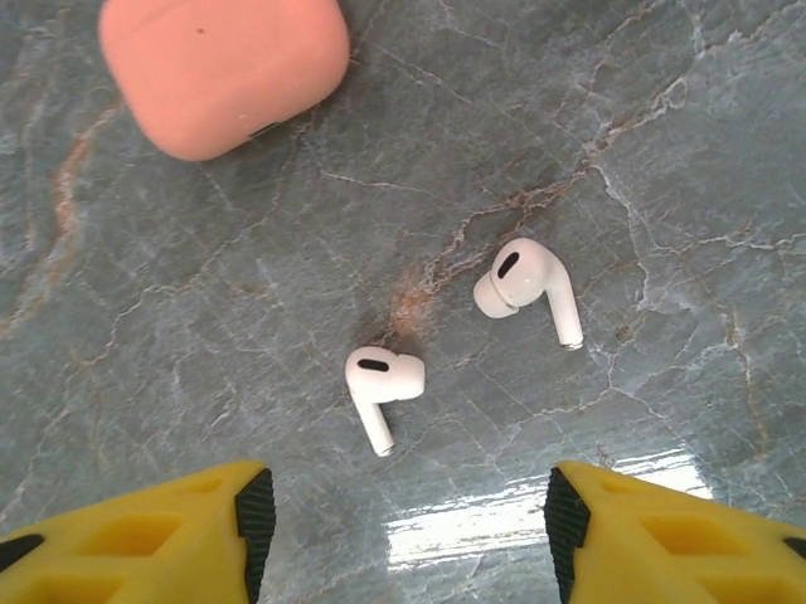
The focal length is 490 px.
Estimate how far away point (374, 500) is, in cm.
15.4
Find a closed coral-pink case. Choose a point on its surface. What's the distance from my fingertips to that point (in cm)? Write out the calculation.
Where the fingertips would meet: at (410, 482), depth ≈ 9.3 cm
Closed coral-pink case: at (224, 63), depth ≈ 11.5 cm
Ahead = object depth - fingertip depth = 11.5 - 9.3 = 2.2 cm
Right of the fingertips ≈ -4.3 cm
Down from the fingertips ≈ -9.0 cm
Straight-line distance = √(ahead² + right² + down²) = √(2.2² + (-4.3)² + (-9.0)²) = 10.2 cm
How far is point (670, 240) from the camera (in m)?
0.124
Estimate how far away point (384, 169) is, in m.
0.133
